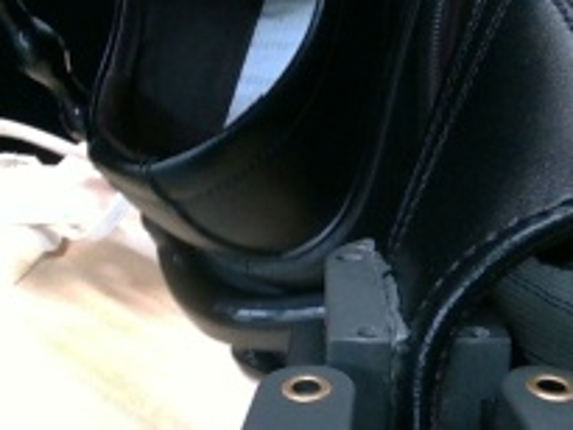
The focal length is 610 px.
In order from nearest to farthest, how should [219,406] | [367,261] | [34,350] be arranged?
[367,261], [219,406], [34,350]

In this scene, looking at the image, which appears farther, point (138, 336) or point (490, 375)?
point (138, 336)

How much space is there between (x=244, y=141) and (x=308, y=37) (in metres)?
0.032

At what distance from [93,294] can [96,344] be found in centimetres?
4.3

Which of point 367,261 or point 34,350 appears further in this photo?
point 34,350

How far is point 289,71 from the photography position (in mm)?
163

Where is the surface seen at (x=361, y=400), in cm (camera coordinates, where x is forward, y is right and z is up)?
(8.1, 1.0, -2.5)

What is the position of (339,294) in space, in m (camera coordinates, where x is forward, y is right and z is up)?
(0.095, 0.009, -0.013)

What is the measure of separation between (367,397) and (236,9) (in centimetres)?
19.5

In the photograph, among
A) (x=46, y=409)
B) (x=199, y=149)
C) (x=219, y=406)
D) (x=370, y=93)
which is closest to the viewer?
(x=199, y=149)

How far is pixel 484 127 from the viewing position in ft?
0.302

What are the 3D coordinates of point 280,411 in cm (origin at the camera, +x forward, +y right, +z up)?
(6.8, -0.1, -2.2)

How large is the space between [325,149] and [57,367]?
28.3 cm

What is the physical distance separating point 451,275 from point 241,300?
0.519 ft

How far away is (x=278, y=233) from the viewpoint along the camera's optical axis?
19.6cm

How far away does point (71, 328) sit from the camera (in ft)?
1.338

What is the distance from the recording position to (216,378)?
13.54 inches

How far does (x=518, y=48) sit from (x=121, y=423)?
0.318 meters

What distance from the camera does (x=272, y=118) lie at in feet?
0.539

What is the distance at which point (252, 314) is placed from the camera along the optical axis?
0.754ft

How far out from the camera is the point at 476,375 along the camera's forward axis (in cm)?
8.0

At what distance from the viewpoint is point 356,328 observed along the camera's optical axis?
85mm

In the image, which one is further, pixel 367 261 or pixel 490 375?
pixel 367 261
